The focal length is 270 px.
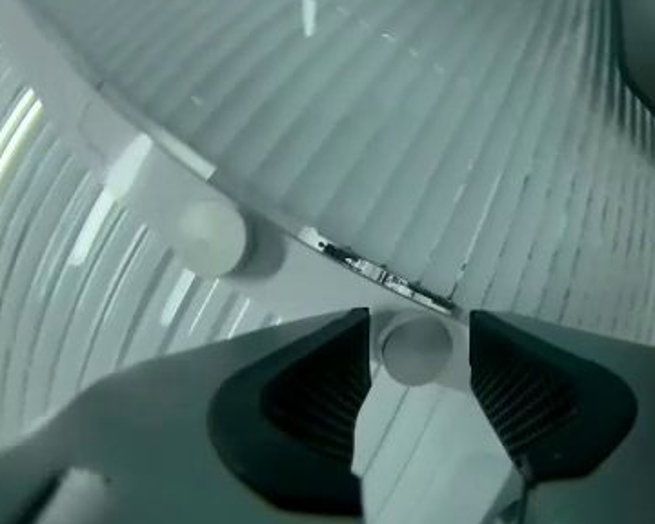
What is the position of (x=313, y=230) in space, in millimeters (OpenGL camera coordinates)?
(-8, 17, -158)

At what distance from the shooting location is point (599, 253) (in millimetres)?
144

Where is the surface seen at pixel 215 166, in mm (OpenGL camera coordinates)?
(-67, 51, -158)

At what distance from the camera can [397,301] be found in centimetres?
12.8

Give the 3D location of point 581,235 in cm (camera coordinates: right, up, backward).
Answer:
(18.1, 0.8, -14.6)

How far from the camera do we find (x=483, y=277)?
15.4cm

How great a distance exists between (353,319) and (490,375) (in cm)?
5.2

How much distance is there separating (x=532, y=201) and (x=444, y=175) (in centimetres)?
6.9

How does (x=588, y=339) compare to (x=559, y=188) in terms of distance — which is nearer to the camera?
(x=588, y=339)

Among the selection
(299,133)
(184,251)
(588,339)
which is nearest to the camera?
(588,339)

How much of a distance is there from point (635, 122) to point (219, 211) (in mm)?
365

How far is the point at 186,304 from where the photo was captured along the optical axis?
0.16 meters

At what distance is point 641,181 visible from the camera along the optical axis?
0.445 ft

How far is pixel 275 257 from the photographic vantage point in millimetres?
129

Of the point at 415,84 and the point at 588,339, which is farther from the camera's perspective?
the point at 415,84

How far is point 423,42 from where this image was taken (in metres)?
0.15

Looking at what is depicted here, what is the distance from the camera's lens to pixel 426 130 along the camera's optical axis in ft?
0.50

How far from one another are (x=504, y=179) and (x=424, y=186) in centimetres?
6.0

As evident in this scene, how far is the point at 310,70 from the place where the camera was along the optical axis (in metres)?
0.15

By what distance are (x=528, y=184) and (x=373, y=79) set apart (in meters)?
0.13

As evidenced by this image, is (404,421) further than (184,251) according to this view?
Yes

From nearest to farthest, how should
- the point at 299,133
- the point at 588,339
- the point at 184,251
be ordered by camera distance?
1. the point at 588,339
2. the point at 184,251
3. the point at 299,133

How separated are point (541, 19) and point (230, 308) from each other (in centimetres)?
35.7
